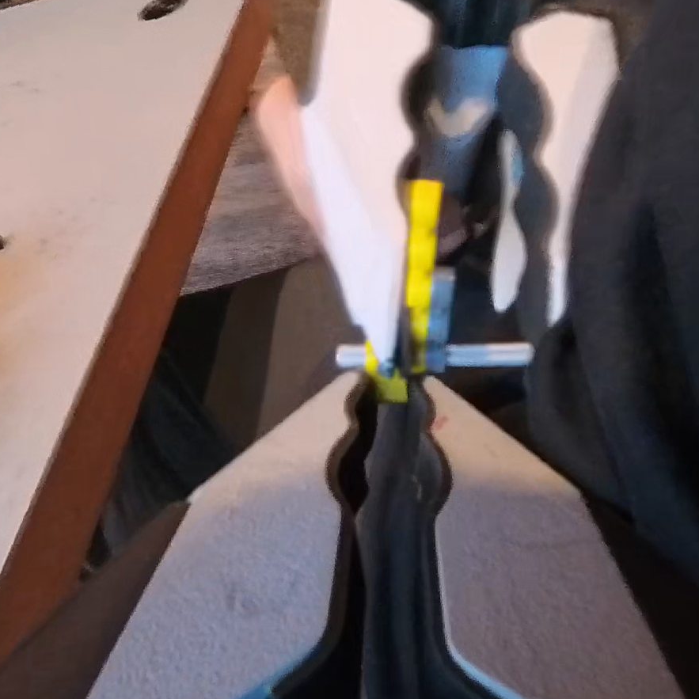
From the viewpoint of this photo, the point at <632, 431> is 0.10 metres away.
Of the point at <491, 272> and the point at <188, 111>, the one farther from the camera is the point at <188, 111>.
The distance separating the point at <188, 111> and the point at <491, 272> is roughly 0.23 metres.
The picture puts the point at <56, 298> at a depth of 0.28 metres.
